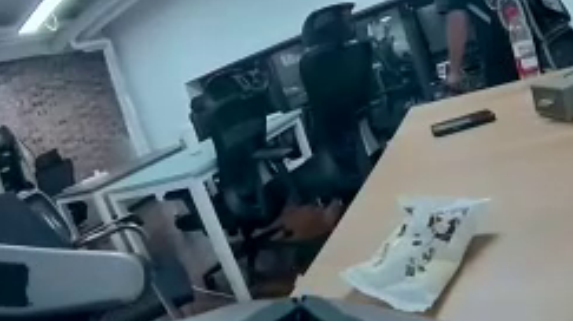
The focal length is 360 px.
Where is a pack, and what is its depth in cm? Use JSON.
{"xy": [418, 251], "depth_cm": 34.4}
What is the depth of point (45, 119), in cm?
390.4
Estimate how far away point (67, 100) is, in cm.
416.5
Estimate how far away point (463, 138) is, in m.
0.744
